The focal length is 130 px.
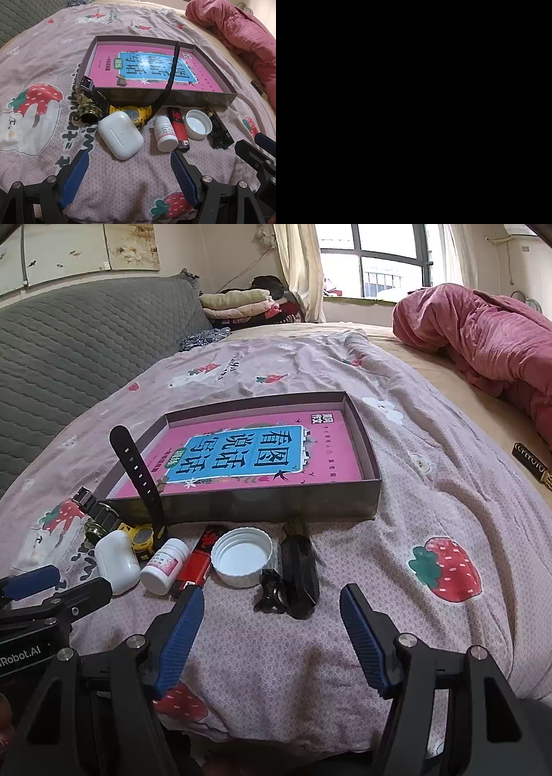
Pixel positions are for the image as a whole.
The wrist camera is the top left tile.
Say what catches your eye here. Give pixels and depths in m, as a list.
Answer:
- white rounded plastic earbud case (120,135): 0.158 m
- shallow grey cardboard box (198,98): 0.211 m

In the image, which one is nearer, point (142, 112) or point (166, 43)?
point (142, 112)

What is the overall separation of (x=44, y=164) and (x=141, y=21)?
0.66 m

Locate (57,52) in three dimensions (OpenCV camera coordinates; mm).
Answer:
(-212, -162, 281)

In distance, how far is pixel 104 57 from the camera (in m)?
0.29

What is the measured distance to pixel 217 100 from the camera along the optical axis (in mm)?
225

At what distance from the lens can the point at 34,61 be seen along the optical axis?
242 mm

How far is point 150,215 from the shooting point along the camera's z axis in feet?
0.44

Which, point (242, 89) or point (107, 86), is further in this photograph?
point (242, 89)

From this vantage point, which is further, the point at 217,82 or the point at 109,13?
the point at 109,13

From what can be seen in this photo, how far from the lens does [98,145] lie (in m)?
0.16

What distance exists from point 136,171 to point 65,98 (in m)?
0.16

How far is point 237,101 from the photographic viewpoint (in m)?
0.26

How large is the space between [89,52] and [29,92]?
0.15 meters

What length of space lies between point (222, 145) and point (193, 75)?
17.6 cm

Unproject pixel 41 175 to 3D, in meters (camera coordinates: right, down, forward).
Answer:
(-0.125, 0.082, 0.127)

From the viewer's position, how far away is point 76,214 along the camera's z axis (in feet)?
0.38

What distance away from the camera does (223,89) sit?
262 mm
